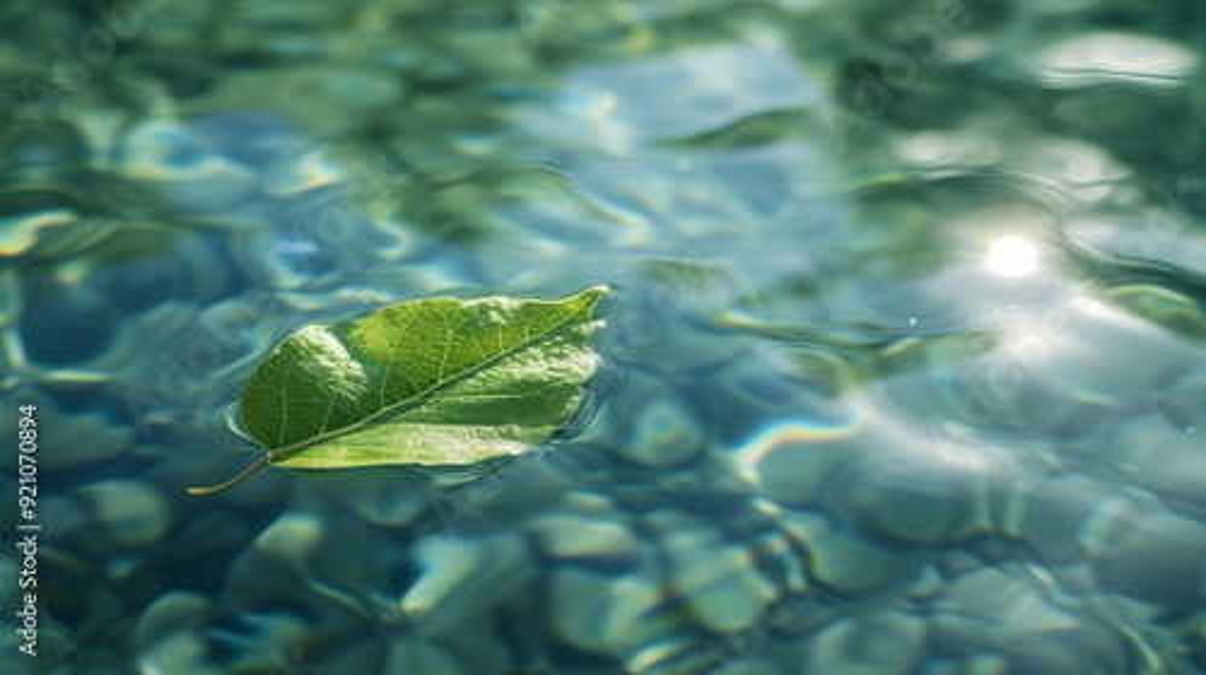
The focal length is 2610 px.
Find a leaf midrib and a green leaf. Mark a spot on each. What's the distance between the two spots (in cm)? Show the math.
Leaf midrib: pixel (428, 391), depth: about 54.8 cm
Green leaf: pixel (420, 384), depth: about 54.8 cm
Gap in the image plane: about 0.2 cm
Depth gap = 54.8 - 54.8 = 0.0 cm
Total distance = sqrt(gap in the image plane^2 + depth gap^2) = sqrt(0.2^2 + 0.0^2) = 0.2 cm
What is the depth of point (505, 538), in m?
0.520
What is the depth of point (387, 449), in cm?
53.6
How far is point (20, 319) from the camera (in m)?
0.569
